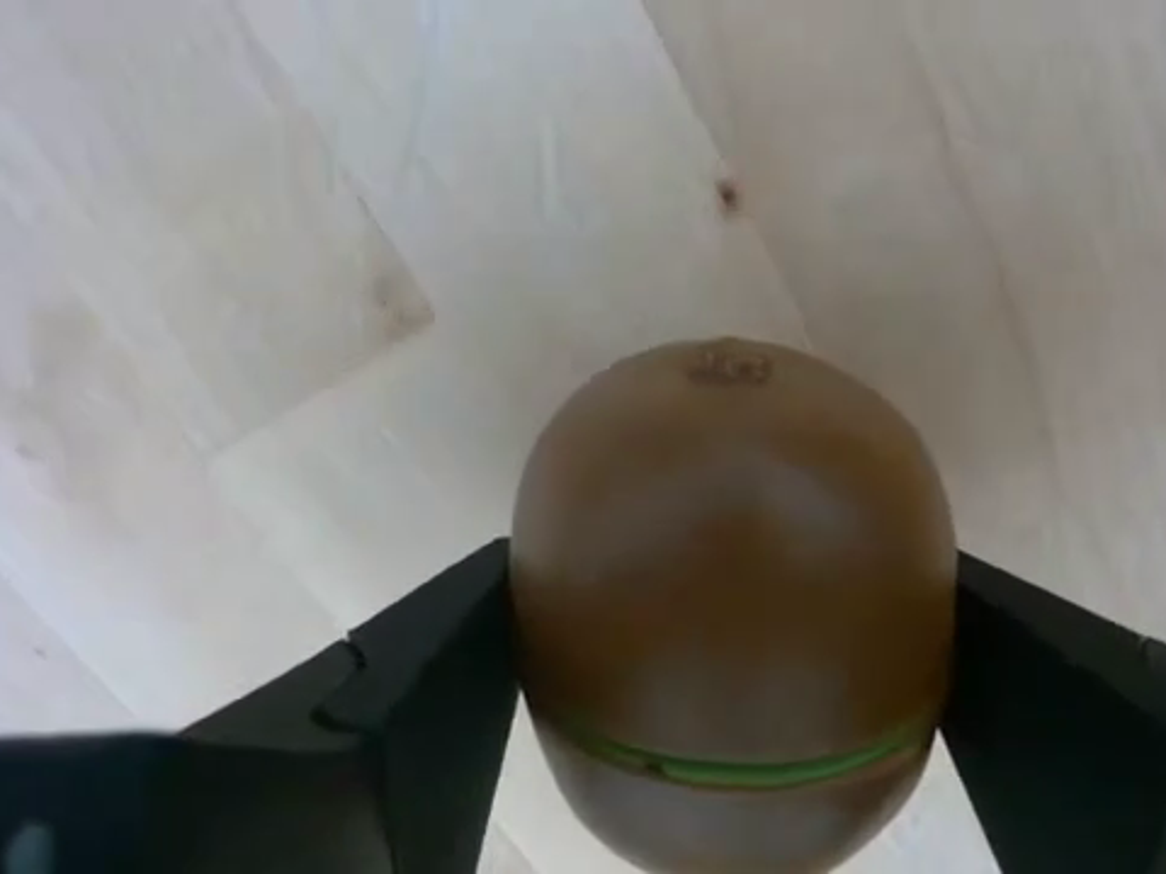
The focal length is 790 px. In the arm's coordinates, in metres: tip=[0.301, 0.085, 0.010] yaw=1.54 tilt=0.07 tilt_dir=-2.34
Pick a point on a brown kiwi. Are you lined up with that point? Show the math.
Brown kiwi: at (727, 620)
Where the gripper would land: (727, 582)
Offset right in the image ≈ -0.001 m
Offset up in the image ≈ 0.011 m (as if seen from straight overhead; perspective puts the point's pixel below the landing spot)
Image right, in the arm's axes = (cos(yaw), sin(yaw)) = (cos(1.54), sin(1.54)) = (0.031, 1.000)
Image up, in the arm's axes = (-sin(yaw), cos(yaw)) = (-1.000, 0.031)
Move = offset right × image right + offset up × image up = -0.001 × (0.031, 1.000) + 0.011 × (-1.000, 0.031) = (-0.011, -0.001) m
Goal = tip + move = (0.301, 0.085) + (-0.011, -0.001) = (0.290, 0.084) m
Distance to move = √((-0.011)² + (-0.001)²) = 0.011 m
Lined up (within 0.02 m)? 0.011 < 0.02, so yes
